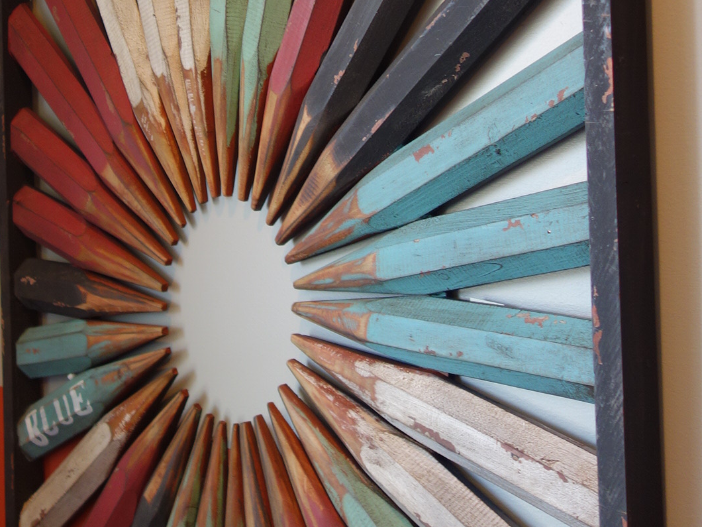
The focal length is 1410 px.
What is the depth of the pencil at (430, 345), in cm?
97.3
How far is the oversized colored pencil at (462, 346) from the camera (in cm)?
97.3
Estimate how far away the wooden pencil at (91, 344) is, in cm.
134.3
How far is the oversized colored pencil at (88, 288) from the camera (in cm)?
134.4
